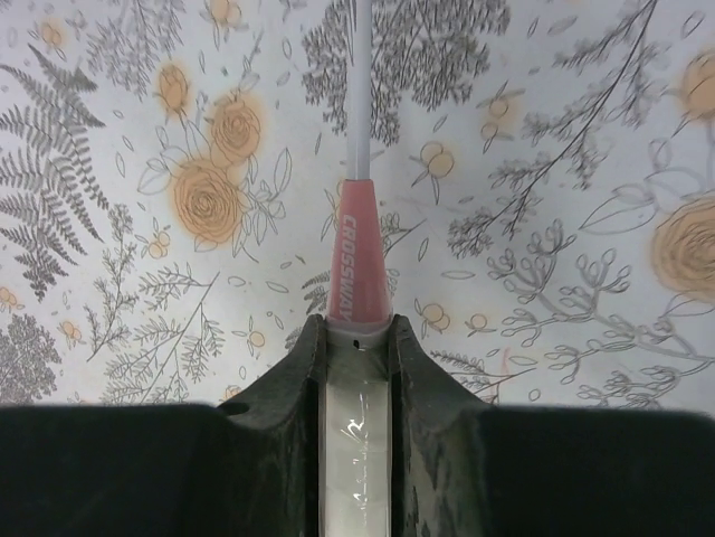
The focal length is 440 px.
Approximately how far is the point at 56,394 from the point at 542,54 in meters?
0.37

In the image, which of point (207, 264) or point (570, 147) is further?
point (207, 264)

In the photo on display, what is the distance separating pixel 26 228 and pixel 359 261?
0.26 metres

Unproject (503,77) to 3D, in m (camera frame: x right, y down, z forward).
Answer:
(0.053, -0.073, 0.163)

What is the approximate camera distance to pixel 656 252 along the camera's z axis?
163 mm

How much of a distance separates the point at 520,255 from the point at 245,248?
133 mm

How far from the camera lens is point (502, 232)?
180 mm

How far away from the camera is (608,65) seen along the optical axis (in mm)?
151

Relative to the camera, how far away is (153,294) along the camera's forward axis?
25.6cm

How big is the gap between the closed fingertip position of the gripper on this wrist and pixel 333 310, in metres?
0.01

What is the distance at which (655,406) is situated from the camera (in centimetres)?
17.8

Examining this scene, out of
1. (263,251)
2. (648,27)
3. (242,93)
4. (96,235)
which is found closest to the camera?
(648,27)

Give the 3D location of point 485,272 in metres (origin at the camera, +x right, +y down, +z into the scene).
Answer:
(0.053, 0.000, 0.187)

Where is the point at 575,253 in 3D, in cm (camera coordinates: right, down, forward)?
(8.5, -0.8, 17.2)

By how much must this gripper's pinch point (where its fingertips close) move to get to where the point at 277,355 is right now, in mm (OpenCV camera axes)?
(-44, 25, 88)

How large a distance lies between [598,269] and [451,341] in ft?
0.22

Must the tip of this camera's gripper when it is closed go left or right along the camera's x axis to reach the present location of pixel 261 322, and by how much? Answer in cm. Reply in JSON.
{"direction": "left", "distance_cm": 5.2}

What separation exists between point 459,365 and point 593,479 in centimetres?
17.8

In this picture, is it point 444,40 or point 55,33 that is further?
point 55,33

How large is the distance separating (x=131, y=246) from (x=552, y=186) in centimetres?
22.4

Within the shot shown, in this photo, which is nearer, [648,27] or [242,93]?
[648,27]

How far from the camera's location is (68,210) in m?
0.26

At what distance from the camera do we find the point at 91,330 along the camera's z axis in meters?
0.28

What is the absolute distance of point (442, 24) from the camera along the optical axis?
0.541ft

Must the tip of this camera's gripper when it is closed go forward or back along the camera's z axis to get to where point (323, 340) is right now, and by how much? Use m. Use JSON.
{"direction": "back", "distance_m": 0.024}

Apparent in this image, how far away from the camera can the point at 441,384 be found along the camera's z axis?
89 millimetres

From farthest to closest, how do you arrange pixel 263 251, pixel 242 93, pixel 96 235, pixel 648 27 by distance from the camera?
pixel 96 235
pixel 263 251
pixel 242 93
pixel 648 27
